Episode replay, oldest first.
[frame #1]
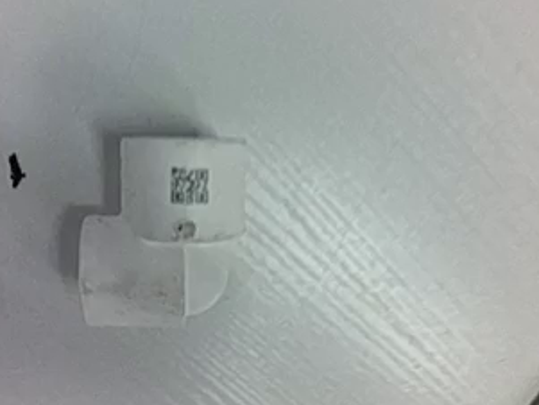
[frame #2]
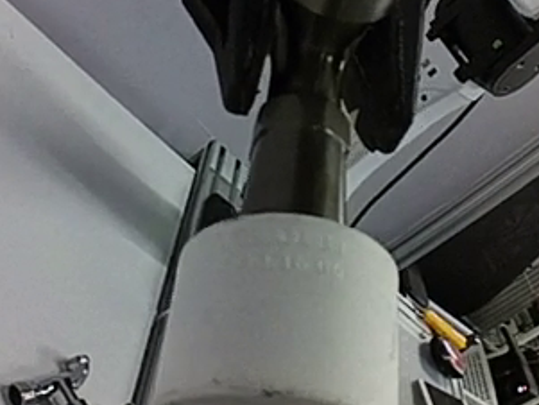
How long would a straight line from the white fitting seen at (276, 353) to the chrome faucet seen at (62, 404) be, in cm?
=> Approximately 38 centimetres.
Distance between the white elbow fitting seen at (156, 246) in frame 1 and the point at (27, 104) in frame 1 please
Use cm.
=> Approximately 7 centimetres.
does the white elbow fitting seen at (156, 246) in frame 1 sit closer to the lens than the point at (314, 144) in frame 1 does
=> Yes.
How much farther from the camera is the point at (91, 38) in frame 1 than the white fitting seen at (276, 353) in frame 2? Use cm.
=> 11 centimetres.
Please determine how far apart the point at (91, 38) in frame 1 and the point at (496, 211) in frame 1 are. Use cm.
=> Approximately 16 centimetres.
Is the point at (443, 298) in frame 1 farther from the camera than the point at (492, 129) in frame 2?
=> No.
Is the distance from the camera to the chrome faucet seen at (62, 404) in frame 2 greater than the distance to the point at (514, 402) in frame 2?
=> No.
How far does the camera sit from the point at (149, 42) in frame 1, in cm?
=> Approximately 20 centimetres.
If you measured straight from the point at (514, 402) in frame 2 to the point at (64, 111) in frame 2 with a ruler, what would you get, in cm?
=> Approximately 195 centimetres.
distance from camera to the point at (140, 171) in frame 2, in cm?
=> Approximately 68 centimetres.
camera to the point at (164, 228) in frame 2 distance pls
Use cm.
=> Approximately 66 centimetres.
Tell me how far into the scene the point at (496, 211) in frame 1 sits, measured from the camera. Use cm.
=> Approximately 23 centimetres.
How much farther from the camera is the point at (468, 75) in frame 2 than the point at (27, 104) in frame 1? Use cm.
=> 28 centimetres.
